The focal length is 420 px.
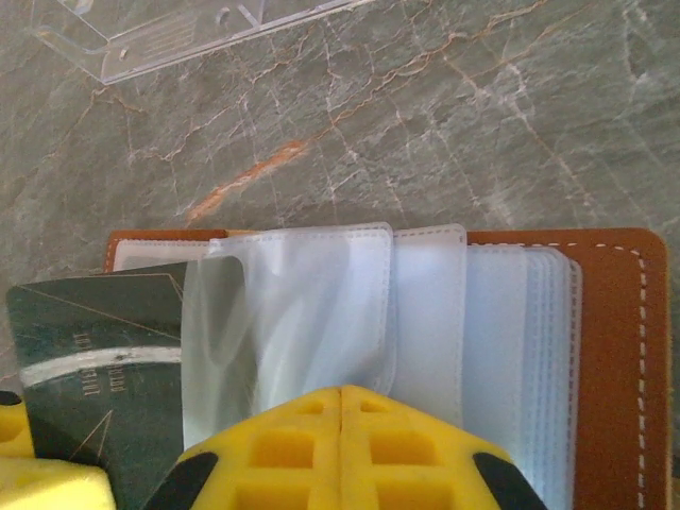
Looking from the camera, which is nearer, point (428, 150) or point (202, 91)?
point (428, 150)

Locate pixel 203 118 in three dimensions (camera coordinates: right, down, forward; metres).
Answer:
(-0.051, -0.048, 0.149)

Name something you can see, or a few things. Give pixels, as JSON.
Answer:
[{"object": "clear sleeve pages", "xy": [320, 309]}]

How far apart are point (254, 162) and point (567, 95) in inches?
3.48

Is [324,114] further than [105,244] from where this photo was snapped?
No

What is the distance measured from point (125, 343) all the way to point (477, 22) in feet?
0.37

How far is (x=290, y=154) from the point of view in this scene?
0.409 feet

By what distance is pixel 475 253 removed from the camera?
84 millimetres

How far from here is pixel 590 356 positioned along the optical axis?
74mm

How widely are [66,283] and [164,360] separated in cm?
2.8

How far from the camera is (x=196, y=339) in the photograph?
9.7cm

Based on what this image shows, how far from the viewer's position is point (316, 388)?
0.310 ft

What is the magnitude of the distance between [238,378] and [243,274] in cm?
2.5

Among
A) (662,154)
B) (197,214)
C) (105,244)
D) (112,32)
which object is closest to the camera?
(662,154)

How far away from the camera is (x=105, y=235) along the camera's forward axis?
0.17 m

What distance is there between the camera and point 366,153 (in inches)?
4.37

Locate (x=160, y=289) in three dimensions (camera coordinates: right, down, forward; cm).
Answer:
(-4.2, 0.9, 9.4)

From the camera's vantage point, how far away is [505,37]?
96mm
